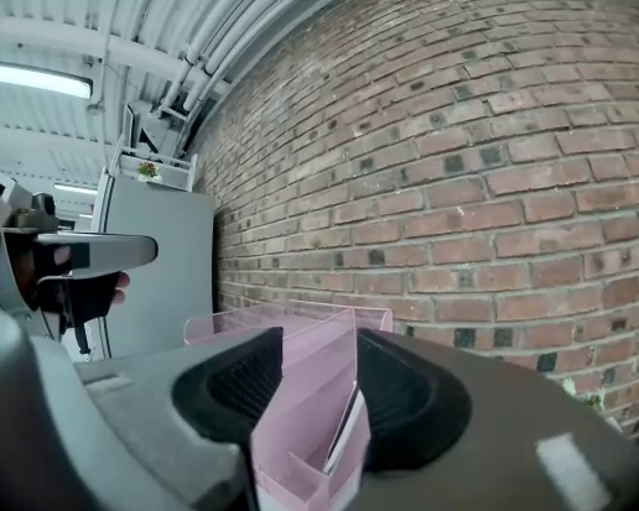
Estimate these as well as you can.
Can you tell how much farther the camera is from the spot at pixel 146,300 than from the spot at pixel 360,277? About 6.1 inches.
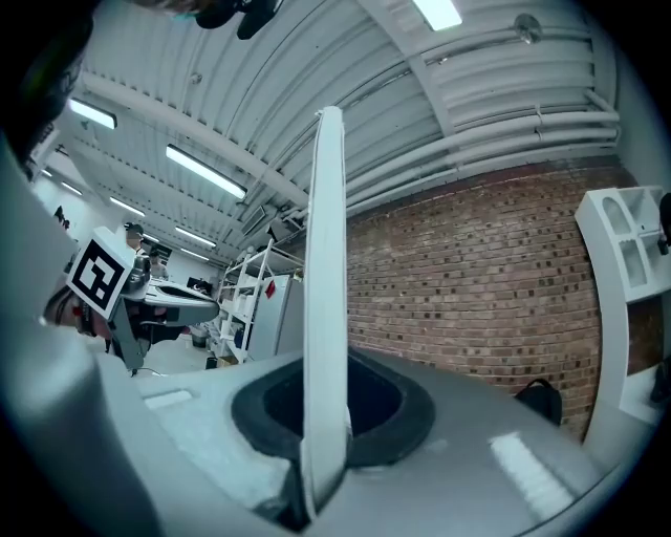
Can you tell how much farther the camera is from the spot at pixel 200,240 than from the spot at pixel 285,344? About 106.5 inches.
